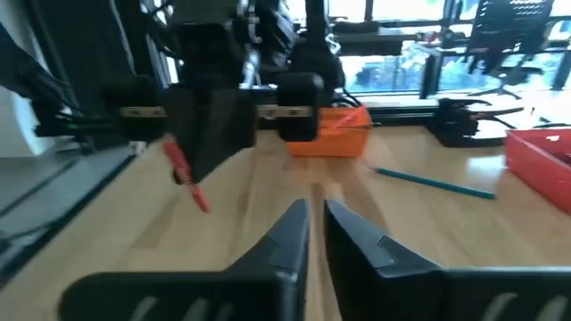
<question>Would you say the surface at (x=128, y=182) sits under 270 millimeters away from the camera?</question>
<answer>nope</answer>
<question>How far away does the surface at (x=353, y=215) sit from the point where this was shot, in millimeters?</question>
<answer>89 millimeters, roughly.</answer>
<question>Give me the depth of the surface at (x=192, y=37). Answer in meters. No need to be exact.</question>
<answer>Close to 0.22 meters.</answer>
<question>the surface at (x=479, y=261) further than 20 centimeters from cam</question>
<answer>yep</answer>
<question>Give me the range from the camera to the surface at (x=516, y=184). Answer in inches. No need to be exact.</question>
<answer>Around 16 inches.</answer>
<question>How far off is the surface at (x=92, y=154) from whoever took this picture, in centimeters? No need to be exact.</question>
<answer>Approximately 258 centimeters.</answer>
